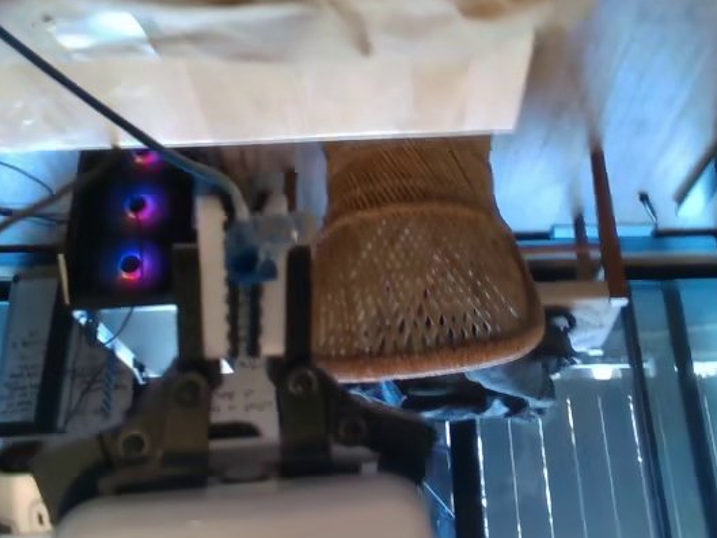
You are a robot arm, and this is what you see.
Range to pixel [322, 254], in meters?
1.61
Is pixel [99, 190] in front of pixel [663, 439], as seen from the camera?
Yes
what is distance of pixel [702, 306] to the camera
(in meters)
2.74
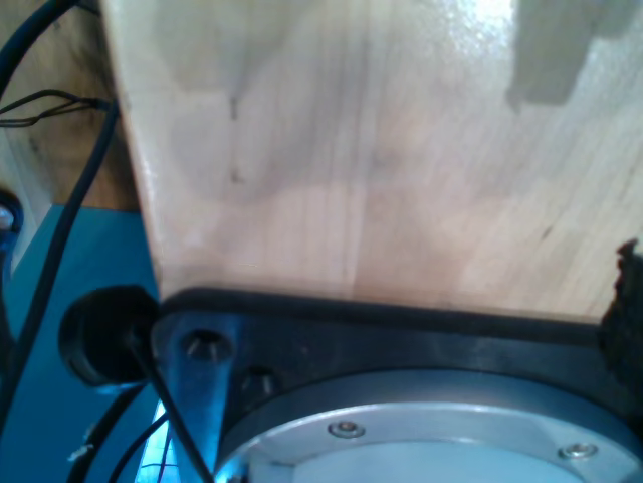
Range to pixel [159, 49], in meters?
0.09
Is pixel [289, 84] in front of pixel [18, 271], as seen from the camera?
Yes
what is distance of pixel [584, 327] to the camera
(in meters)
0.13
